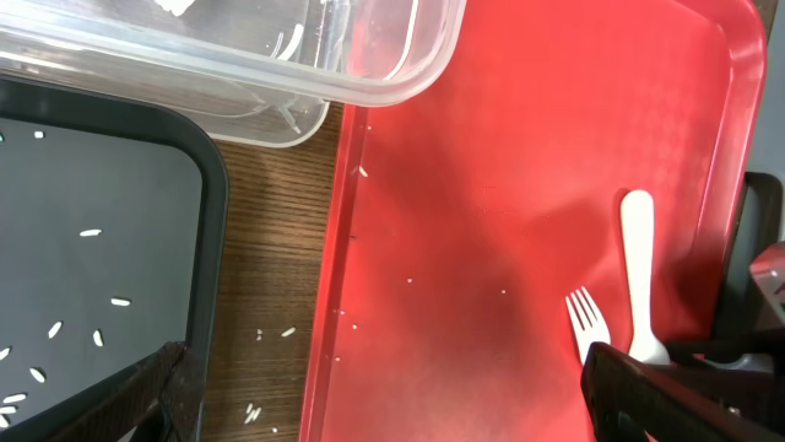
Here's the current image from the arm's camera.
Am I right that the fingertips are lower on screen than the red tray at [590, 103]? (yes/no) Yes.
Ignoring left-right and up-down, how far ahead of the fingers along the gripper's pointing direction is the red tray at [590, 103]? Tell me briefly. 17.6 cm.
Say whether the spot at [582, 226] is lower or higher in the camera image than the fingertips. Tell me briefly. The spot at [582, 226] is higher in the camera image.
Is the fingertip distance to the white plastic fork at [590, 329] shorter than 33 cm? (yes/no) Yes
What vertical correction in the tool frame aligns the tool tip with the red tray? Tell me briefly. Offset is 3.1 cm up.
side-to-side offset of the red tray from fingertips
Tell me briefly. That's 12.0 cm to the right.
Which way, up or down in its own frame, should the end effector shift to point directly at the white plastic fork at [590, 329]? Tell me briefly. Shift down.
